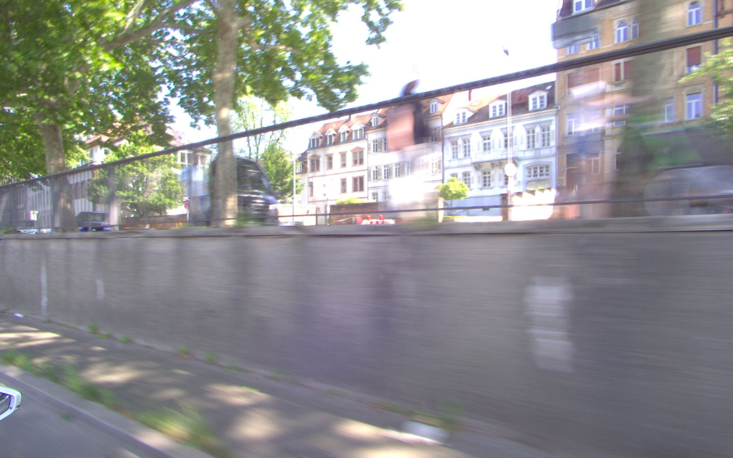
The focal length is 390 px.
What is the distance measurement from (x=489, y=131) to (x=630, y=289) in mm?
1324

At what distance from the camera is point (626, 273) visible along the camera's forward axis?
227cm

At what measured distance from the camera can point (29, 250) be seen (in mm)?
7190

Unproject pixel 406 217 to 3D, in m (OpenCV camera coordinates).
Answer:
(0.38, -0.10, 3.72)

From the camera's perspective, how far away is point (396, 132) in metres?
3.34

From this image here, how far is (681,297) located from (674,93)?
3.74 ft

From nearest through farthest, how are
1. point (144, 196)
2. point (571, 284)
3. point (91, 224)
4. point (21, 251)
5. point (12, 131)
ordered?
point (571, 284) < point (144, 196) < point (91, 224) < point (21, 251) < point (12, 131)

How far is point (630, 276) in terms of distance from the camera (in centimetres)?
226

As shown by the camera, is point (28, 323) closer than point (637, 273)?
No

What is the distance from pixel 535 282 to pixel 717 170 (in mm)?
1577

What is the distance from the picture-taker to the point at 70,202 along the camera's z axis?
6652 millimetres

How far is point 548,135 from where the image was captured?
264cm

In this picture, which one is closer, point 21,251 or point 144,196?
point 144,196

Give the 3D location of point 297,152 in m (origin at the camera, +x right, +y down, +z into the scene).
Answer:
(-0.67, -0.72, 3.86)

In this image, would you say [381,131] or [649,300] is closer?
[649,300]

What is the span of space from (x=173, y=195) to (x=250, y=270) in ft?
5.97

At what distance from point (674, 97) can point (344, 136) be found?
2368 mm

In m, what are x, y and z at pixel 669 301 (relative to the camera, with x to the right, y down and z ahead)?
(1.70, 0.39, 2.18)

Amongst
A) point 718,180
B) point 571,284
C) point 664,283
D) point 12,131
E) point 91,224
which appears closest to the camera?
point 664,283

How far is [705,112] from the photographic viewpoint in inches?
88.3

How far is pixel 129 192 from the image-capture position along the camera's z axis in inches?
215

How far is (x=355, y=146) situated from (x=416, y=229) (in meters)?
0.95

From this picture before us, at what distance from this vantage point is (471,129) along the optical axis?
2.94 metres
